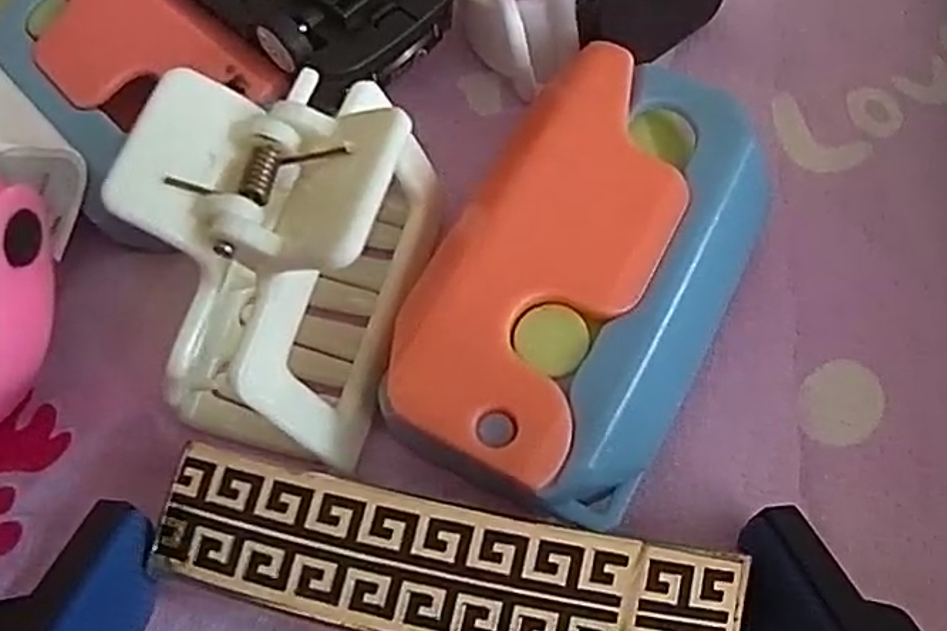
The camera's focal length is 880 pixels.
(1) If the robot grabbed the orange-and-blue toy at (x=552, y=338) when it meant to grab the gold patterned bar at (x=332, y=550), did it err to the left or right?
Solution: Right.
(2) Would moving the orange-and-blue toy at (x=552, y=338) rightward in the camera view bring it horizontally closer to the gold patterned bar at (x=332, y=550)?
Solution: No.
